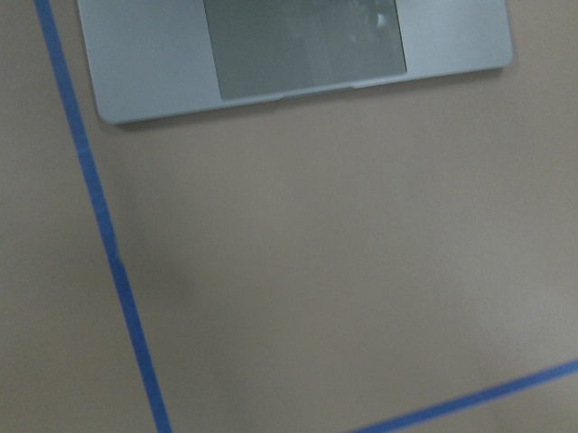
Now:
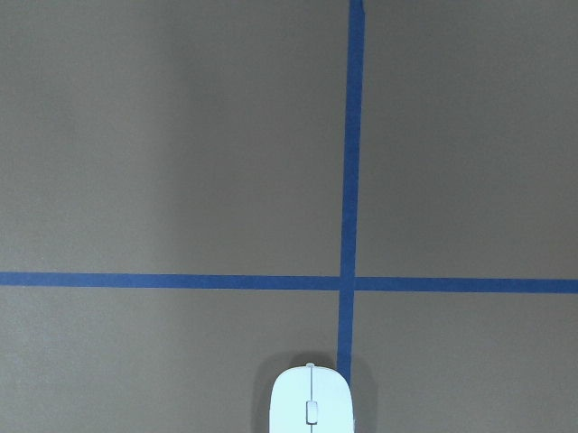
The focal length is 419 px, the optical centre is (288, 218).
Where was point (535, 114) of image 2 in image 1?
[295, 301]
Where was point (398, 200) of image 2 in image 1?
[205, 406]
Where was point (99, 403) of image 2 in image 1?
out of view
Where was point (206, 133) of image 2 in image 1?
[15, 401]
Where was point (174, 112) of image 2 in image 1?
out of view
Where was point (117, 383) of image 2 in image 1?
out of view
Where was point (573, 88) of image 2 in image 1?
[318, 272]
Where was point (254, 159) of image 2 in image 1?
[65, 410]
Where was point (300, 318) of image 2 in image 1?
out of view
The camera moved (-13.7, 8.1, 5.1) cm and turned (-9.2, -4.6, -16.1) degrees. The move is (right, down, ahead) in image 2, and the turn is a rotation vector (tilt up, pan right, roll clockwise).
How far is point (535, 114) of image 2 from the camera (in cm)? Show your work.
In image 1: (295, 301)
Lens distortion: small
With the camera's turn undone = (295, 301) rotated by (9.2, 4.6, 16.1) degrees = (314, 237)
Shift in x = 314 - 535 = -221 px
Pixels from centre = 314 - 288 = 26 px
Depth = (focal length * move right - pixels from centre * move ahead) / shift = (419 * (-13.7) - 26 * 5.1) / (-221) = (-5740.3 - 132.6) / (-221) = -5872.9 / (-221) = 26.6 cm
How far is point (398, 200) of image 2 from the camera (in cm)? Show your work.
In image 1: (205, 406)
Lens distortion: small
With the camera's turn undone = (205, 406) rotated by (9.2, 4.6, 16.1) degrees = (206, 305)
Shift in x = 206 - 398 = -192 px
Pixels from centre = 206 - 288 = -82 px
Depth = (focal length * move right - pixels from centre * move ahead) / shift = (419 * (-13.7) - (-82) * 5.1) / (-192) = (-5740.3 - (-418.2)) / (-192) = -5322.1 / (-192) = 27.7 cm
